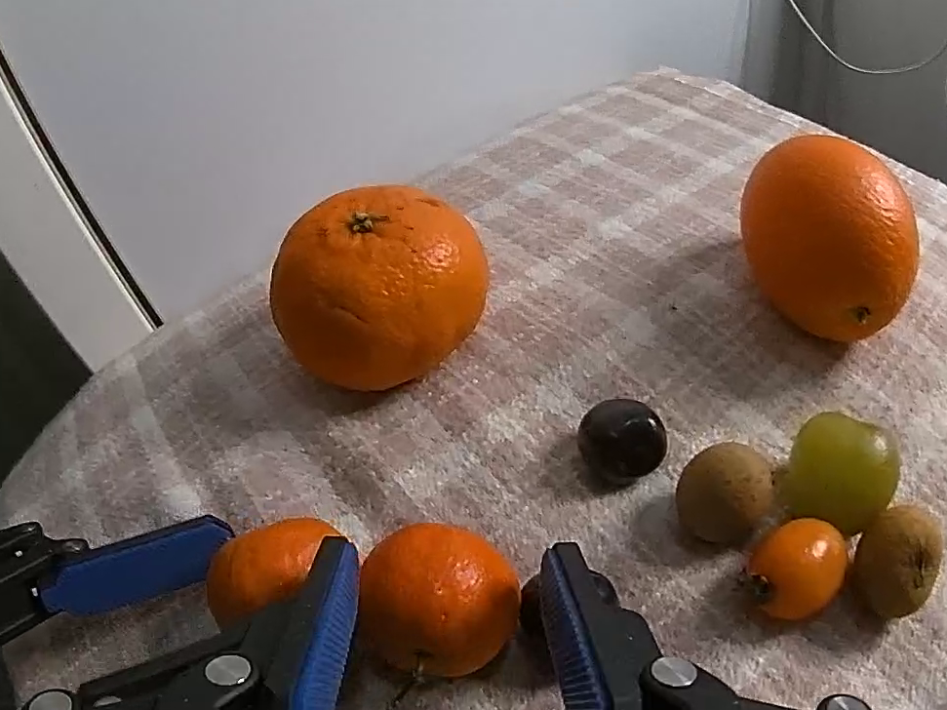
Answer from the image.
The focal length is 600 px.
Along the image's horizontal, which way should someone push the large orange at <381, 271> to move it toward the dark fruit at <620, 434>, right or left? right
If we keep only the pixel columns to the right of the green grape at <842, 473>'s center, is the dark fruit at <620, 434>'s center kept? no
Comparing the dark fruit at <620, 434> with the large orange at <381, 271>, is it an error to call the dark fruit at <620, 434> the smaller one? no
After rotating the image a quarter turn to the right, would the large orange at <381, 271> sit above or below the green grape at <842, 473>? above
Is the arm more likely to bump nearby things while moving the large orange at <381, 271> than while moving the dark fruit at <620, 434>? yes
